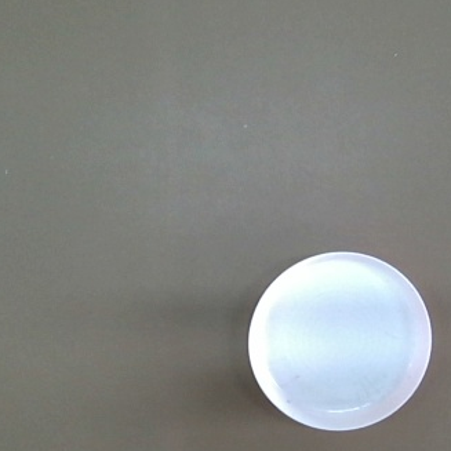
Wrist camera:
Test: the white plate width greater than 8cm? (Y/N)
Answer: Y
